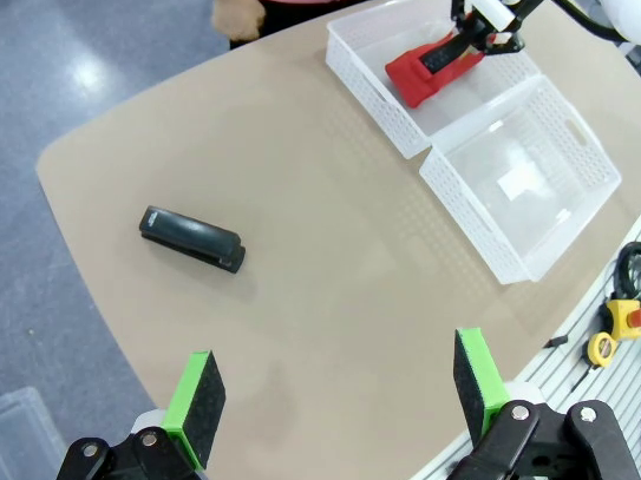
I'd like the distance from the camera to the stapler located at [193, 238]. It's 0.429 metres away.
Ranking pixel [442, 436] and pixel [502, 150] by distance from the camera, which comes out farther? Pixel [502, 150] is farther.
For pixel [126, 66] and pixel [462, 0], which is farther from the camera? Pixel [126, 66] is the more distant one.
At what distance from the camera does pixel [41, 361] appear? Its depth is about 1.164 metres.
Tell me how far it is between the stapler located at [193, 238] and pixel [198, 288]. Straight line: 0.068 metres.
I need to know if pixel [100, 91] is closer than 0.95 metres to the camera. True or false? False
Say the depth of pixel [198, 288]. Around 0.467 metres.
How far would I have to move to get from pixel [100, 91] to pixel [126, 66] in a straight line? 0.157 metres or so.
